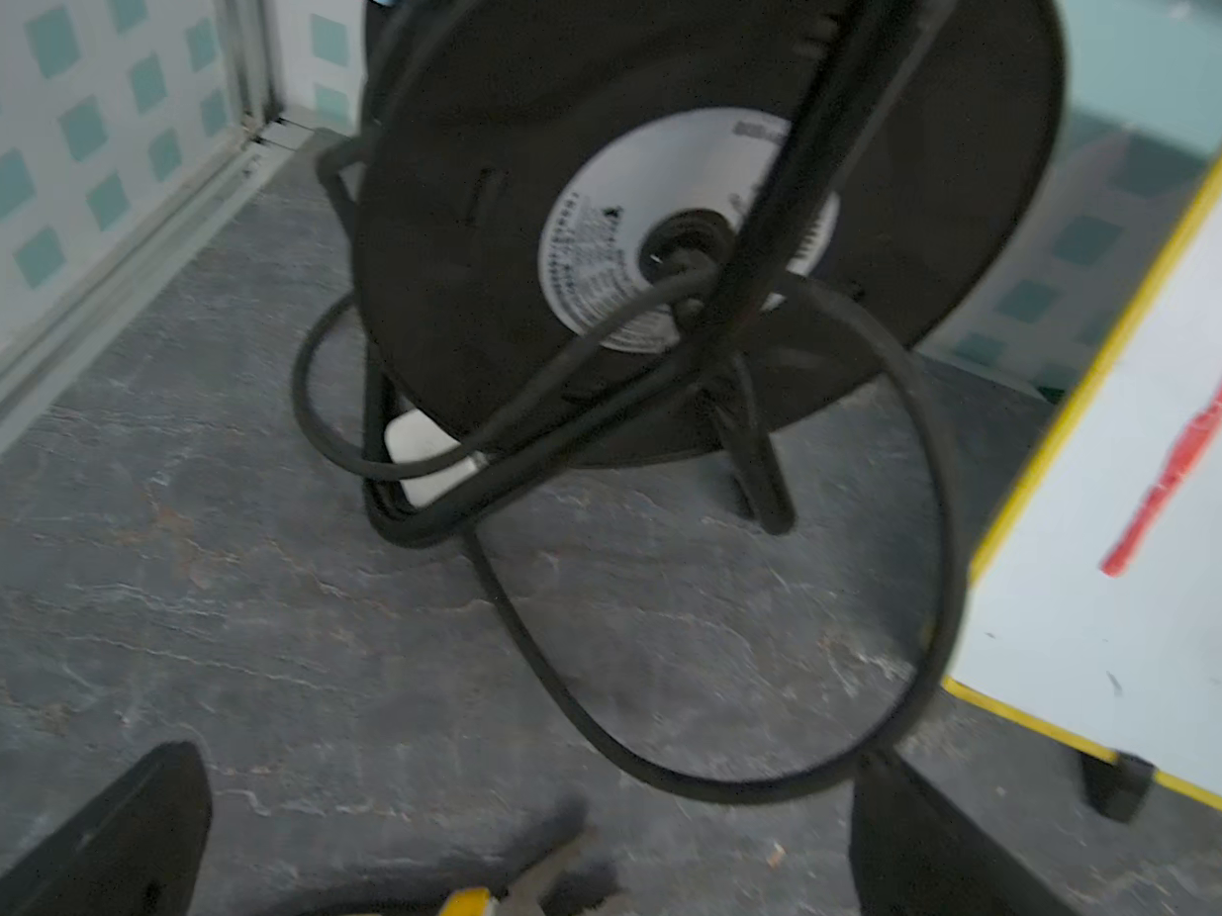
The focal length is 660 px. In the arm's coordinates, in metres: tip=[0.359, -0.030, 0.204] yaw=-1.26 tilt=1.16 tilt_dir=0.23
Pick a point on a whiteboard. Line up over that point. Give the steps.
Whiteboard: at (1215, 599)
Where the gripper would land: (421, 907)
Offset right in the image ≈ 0.313 m
Offset up in the image ≈ 0.095 m
Image right, in the arm's axes = (cos(yaw), sin(yaw)) = (cos(-1.26), sin(-1.26)) = (0.306, -0.952)
Image up, in the arm's axes = (-sin(yaw), cos(yaw)) = (0.952, 0.306)
Move = offset right * image right + offset up * image up = 0.313 * (0.306, -0.952) + 0.095 * (0.952, 0.306) = (0.186, -0.269) m
Goal = tip + move = (0.359, -0.030) + (0.186, -0.269) = (0.545, -0.299) m
Distance to move = sqrt(0.186^2 + (-0.269)^2) = 0.327 m
Lined up before moving (within 0.02 m)? 0.327 >= 0.02, so no
